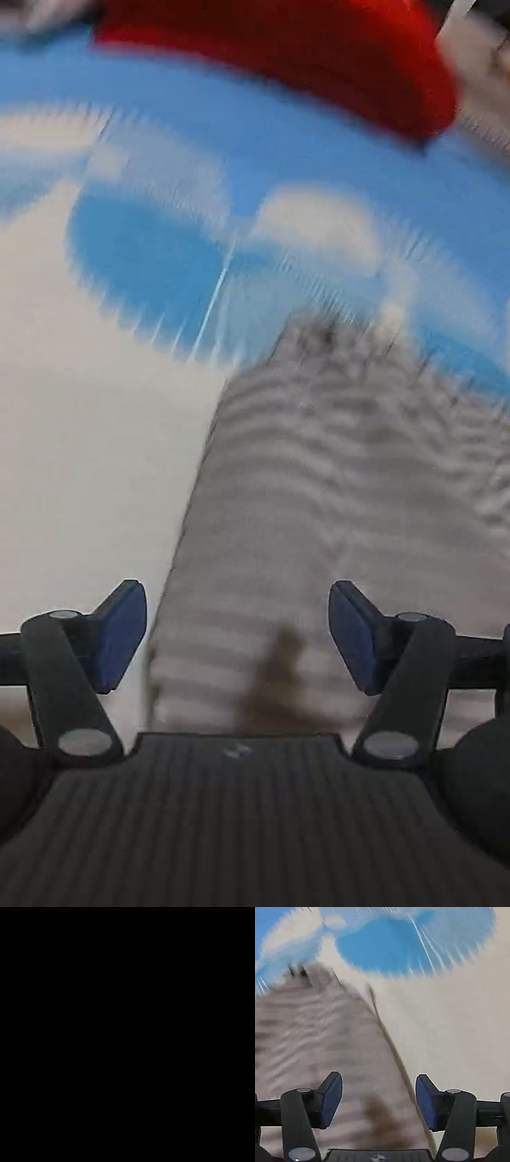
Question: Depth ordering question: the point at (388, 962) in front of the point at (411, 1025) relative to the camera?
Answer: nope

Question: So how far away from us is the point at (451, 1005) in this picture in mm? Reply in plain English.
Answer: Estimated at 280mm.

Question: What's the depth of the point at (469, 1043) in this frame in mm? Reply in plain English.
Answer: 253mm or so.

Question: What's nearer the camera in this picture, the point at (415, 933) or the point at (491, 1036)? Reply in plain English.
Answer: Should be the point at (491, 1036).

Question: Find the depth of the point at (267, 951). I need it in mm. Reply in plain English.
Answer: The depth is 432mm.

Question: Now find how far the point at (451, 1005) is from the point at (469, 1043). I need it in mm. Reply in plain English.
Answer: I'd say 50mm.

